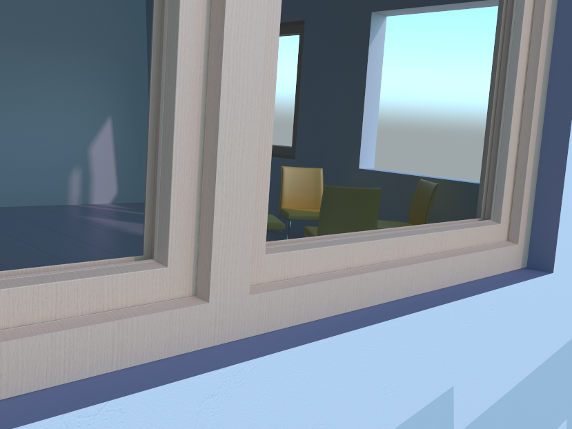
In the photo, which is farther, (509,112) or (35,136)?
(35,136)

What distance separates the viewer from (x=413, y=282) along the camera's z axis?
1.16 meters

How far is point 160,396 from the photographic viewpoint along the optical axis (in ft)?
2.32

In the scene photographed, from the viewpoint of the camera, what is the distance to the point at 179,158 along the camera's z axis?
0.78 metres

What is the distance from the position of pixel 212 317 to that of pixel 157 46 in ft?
1.19

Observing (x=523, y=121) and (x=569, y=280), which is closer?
(x=523, y=121)

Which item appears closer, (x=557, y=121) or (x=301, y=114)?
(x=557, y=121)

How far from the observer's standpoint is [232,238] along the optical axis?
32.8 inches

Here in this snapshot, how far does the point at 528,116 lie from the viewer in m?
1.41

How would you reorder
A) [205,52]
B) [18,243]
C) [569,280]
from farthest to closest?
[18,243] → [569,280] → [205,52]

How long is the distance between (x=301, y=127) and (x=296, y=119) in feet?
0.52

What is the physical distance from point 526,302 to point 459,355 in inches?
11.1

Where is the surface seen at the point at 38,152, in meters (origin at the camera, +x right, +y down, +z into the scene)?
(-2.58, -0.65, 6.44)

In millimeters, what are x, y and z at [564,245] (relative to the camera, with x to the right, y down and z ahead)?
(678, 77, 1477)

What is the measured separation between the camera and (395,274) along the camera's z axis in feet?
3.65

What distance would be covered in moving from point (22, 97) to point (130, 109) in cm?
123

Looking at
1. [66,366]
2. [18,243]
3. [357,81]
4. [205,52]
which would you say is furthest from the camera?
[357,81]

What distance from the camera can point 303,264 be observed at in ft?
3.20

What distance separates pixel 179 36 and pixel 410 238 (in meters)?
0.62

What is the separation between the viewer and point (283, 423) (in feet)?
2.83

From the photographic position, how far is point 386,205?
192 inches

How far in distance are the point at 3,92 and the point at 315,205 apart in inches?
138

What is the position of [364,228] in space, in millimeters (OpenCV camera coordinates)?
(466, 83, 3614)
